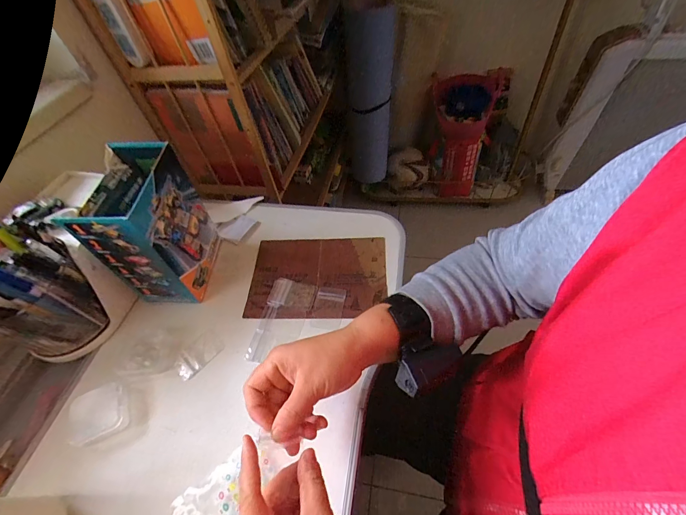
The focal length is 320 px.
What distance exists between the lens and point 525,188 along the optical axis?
1.490 meters

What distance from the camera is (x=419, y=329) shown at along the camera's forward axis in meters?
0.327

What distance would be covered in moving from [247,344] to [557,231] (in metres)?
0.361

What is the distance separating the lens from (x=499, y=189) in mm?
1520

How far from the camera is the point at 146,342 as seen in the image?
0.411 m

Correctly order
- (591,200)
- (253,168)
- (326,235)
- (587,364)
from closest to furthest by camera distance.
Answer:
1. (587,364)
2. (591,200)
3. (326,235)
4. (253,168)

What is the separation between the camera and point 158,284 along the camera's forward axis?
1.340ft

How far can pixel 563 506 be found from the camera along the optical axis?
19.6 centimetres

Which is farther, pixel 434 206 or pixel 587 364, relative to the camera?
pixel 434 206

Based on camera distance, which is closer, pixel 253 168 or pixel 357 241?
pixel 357 241

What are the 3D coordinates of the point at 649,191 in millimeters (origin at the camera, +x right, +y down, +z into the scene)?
(197, -42, 205)

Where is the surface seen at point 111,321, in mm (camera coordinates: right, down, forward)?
(-313, 86, 430)

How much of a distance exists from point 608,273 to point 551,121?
1.271m

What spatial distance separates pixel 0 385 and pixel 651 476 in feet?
2.124

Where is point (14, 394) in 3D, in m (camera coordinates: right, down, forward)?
(-0.424, 0.176, 0.412)

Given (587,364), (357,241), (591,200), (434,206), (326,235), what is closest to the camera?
(587,364)

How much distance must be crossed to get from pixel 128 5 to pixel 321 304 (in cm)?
57.8

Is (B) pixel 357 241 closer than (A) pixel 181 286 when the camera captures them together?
No

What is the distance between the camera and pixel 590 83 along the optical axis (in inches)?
40.09

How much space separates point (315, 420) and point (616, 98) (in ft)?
4.442

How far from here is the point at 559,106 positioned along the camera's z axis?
1.089 meters

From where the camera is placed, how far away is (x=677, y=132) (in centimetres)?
20.9
